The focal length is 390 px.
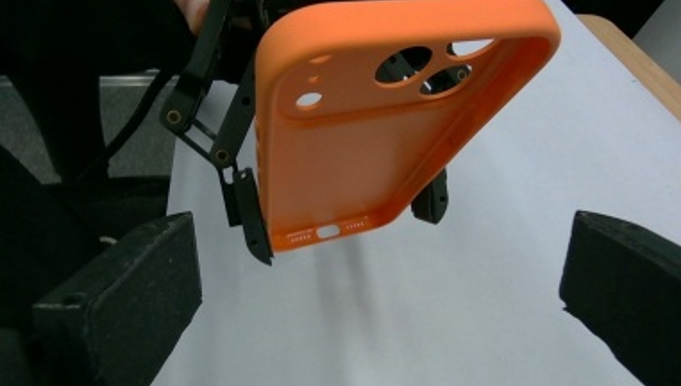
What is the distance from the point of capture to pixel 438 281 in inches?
10.01

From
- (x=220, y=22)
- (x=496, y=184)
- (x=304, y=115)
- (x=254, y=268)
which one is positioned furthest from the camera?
(x=496, y=184)

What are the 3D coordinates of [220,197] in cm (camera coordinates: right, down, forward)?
(-8.5, 0.3, 27.5)

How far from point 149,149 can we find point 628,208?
109.7cm

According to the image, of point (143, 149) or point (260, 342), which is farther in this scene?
point (143, 149)

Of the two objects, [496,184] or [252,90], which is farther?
[496,184]

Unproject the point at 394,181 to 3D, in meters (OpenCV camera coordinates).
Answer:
(0.024, -0.005, 0.172)

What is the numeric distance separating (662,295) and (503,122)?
33.0cm

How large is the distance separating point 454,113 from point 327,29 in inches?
2.72

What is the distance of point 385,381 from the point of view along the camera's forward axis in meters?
0.211

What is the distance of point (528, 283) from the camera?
26.1cm

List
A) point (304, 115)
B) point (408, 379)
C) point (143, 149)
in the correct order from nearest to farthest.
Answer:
point (304, 115) < point (408, 379) < point (143, 149)

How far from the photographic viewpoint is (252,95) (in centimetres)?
15.0

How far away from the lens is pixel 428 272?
0.257 m

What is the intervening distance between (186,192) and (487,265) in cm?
21.6

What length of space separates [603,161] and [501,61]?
31.0cm

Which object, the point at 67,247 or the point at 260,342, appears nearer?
the point at 260,342

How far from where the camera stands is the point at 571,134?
37.1 cm

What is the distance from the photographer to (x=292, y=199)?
0.159 metres

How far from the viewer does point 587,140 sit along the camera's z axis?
1.209 ft

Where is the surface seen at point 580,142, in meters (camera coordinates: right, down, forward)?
(0.227, -0.048, 0.365)

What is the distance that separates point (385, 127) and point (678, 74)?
1664 mm

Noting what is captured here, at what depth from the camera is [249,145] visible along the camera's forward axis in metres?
0.310
